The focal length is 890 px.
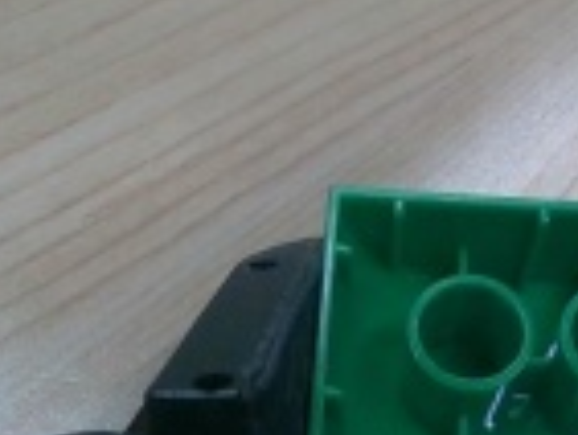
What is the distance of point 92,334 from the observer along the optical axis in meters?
0.119

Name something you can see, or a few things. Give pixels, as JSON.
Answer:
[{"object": "green brick", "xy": [539, 363]}]

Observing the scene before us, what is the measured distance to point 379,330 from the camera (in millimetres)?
94

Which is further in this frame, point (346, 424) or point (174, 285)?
point (174, 285)

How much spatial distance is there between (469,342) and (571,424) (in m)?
0.014

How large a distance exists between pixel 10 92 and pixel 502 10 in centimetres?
7.6

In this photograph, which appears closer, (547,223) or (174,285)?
(547,223)

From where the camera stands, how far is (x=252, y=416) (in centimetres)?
6.9

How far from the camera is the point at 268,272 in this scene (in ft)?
0.296

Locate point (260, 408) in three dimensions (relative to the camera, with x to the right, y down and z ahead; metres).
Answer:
(-0.002, 0.015, 0.071)

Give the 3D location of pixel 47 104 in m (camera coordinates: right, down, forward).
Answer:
(-0.034, -0.016, 0.138)

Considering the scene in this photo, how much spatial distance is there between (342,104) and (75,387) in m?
0.055

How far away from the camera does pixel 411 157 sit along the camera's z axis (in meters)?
0.130

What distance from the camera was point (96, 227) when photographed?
12.7cm

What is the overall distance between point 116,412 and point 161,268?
0.79 inches

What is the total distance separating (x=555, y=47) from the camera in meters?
0.140

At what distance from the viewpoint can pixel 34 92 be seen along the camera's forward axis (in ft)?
0.457

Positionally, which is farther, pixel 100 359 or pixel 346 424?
pixel 100 359
